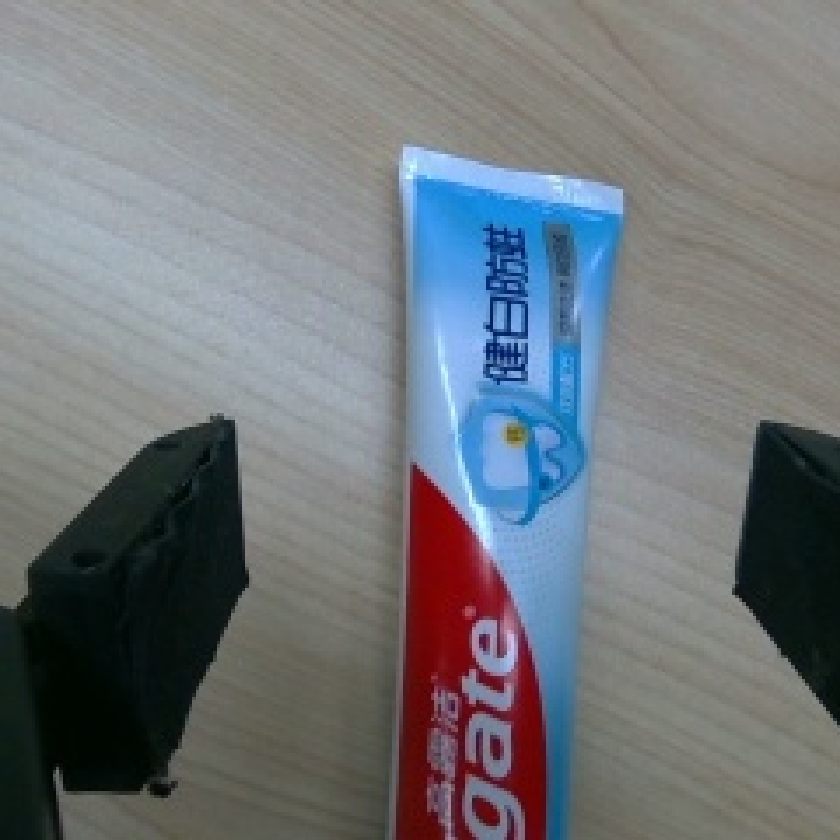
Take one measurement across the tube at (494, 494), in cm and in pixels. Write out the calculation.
Actual size ≈ 4.0 cm
Endpoints: (409, 493), (587, 496)
Size in pixels = √((587 − 409)² + (496 − 493)²) = 178 px
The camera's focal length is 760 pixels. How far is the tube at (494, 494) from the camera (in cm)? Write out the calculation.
Distance from the camera = focal length × actual size / size in pixels = 760 × 4.0 / 178 = 17.1 cm
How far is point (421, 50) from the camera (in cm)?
19.6
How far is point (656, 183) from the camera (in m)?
0.202
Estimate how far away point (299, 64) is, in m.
0.190
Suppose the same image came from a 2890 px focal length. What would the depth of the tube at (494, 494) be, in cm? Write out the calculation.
Distance from the camera = focal length × actual size / size in pixels = 2890 × 4.0 / 178 = 64.9 cm
